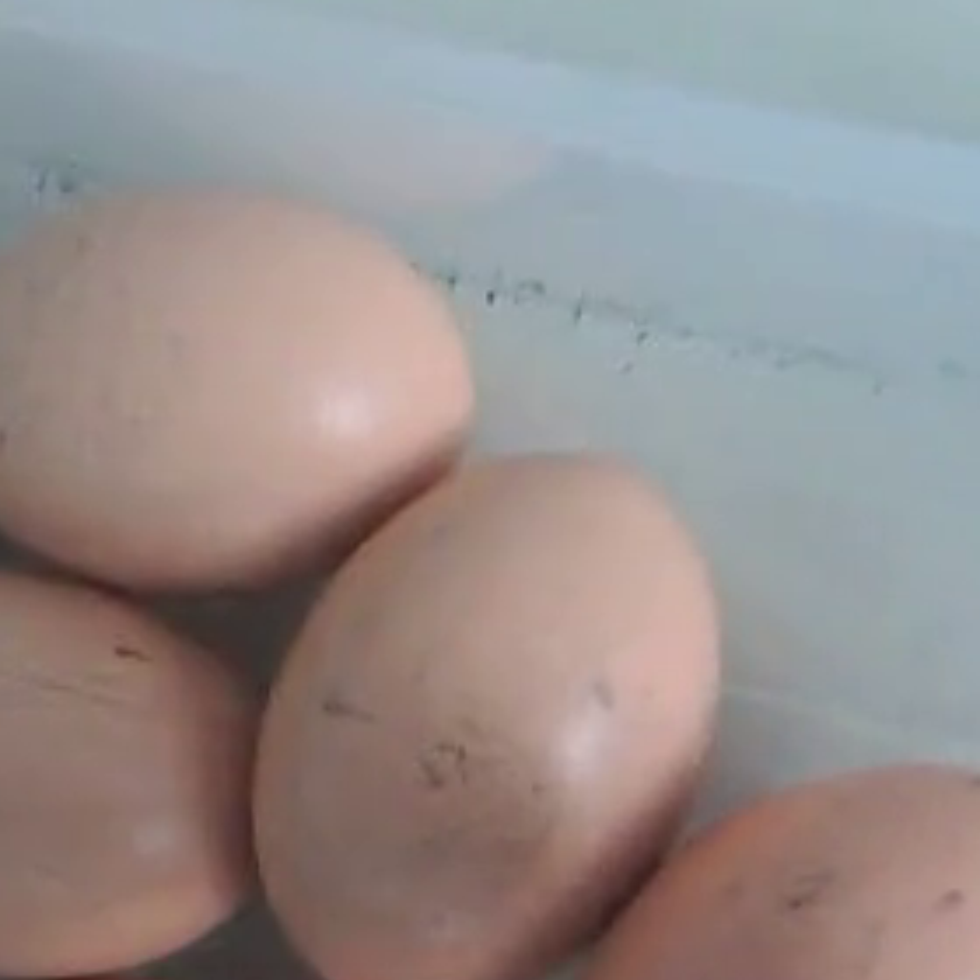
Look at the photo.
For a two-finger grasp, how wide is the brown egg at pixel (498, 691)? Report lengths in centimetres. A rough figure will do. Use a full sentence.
A grasp on the brown egg at pixel (498, 691) requires a jaw opening of about 5 centimetres.
